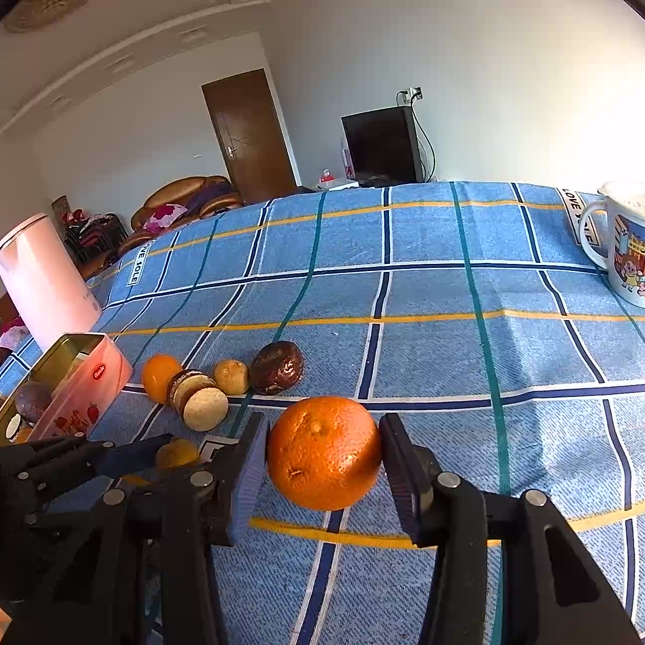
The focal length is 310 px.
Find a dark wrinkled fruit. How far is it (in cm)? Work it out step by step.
Pixel: (275, 370)
Edge pixels: (250, 379), (302, 355)
Size in pixels = √((302 − 250)² + (379 − 355)²) = 57 px
Real size ≈ 3.7 cm
Depth = focal length × real size / size in pixels = 310 × 3.7 / 57 = 20.1 cm
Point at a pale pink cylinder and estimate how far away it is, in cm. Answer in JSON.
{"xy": [66, 296], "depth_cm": 34.4}
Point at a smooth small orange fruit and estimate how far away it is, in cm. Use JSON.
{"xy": [322, 449], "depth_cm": 9.8}
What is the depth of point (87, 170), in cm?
274.4
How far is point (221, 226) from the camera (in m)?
0.381
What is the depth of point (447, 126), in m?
1.098
